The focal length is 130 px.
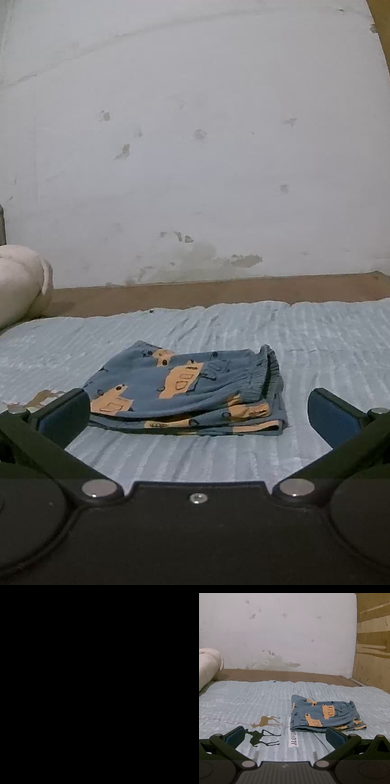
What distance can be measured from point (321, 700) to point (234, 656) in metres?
1.408

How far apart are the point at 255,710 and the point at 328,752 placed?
0.283m

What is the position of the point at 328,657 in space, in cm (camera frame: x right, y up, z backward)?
(44.3, 40.3, -158.8)

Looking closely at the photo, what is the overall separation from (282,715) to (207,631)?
1.788m

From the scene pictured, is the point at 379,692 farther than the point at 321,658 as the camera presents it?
No

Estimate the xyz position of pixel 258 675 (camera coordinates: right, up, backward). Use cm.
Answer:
(-36.5, 13.8, -124.2)

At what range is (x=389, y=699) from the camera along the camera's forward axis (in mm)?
628

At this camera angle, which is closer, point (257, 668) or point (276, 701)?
point (276, 701)

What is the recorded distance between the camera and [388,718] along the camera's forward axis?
399 millimetres

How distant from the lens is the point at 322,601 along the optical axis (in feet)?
4.474

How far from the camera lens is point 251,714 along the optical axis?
15.06 inches

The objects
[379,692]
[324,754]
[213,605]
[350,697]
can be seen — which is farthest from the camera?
[213,605]

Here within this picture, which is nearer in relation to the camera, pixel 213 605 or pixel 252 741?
pixel 252 741

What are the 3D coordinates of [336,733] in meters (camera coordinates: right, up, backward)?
(0.041, -0.044, -0.114)

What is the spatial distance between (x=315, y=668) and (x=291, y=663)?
31.0cm

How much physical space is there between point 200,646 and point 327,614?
1.858 metres

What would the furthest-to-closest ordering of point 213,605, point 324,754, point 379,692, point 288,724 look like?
point 213,605
point 379,692
point 288,724
point 324,754

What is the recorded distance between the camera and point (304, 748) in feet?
0.783

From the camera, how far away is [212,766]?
0.148 ft

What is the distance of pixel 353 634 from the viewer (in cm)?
150.6

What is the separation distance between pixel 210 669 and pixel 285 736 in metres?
0.667

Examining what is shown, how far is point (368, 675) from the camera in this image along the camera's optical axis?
127.0 cm

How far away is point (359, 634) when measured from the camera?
4.665 ft
